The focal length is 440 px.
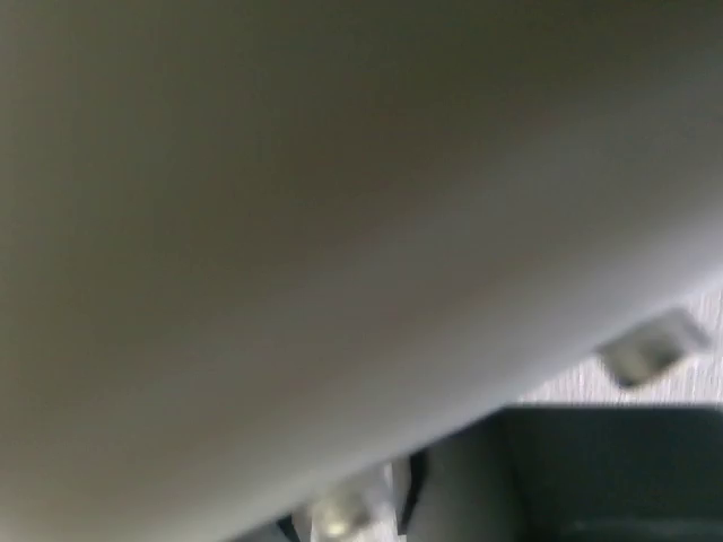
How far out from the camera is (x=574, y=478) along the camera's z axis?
0.031m

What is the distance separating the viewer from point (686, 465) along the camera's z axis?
0.102 feet

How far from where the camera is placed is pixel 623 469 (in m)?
0.031

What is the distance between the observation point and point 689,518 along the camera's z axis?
2.9cm

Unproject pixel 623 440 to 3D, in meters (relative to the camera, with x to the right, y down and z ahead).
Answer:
(0.019, 0.013, 0.032)

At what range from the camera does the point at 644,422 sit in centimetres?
3.3

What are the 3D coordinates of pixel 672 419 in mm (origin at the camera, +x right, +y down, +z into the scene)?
(24, 11, 33)

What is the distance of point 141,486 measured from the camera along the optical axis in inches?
1.20

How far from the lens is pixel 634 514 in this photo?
29 mm

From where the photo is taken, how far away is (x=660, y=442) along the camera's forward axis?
32 millimetres

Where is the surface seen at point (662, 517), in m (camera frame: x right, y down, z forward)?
(0.020, 0.016, 0.029)

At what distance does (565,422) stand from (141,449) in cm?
3.1

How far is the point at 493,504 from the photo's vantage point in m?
0.036
